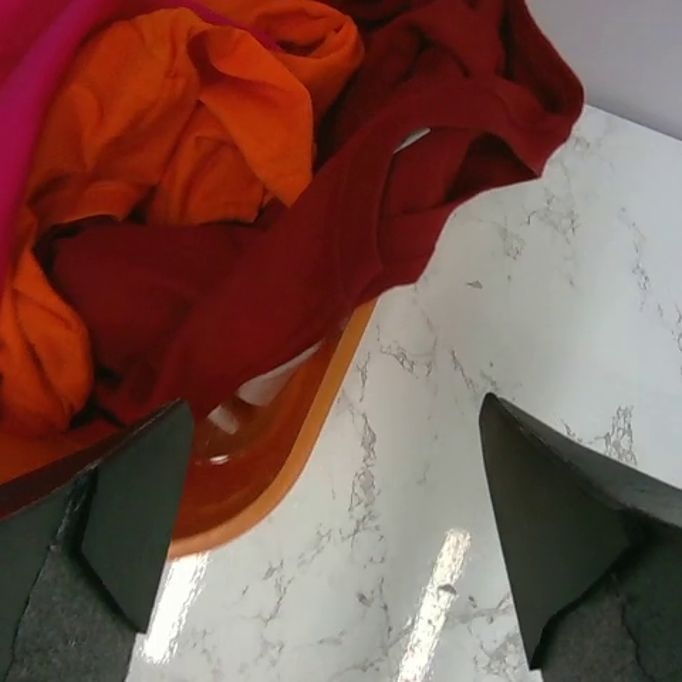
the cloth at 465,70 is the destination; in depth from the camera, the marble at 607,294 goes closer
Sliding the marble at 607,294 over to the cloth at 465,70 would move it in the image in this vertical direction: up.
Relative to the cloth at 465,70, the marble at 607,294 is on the right in the image.
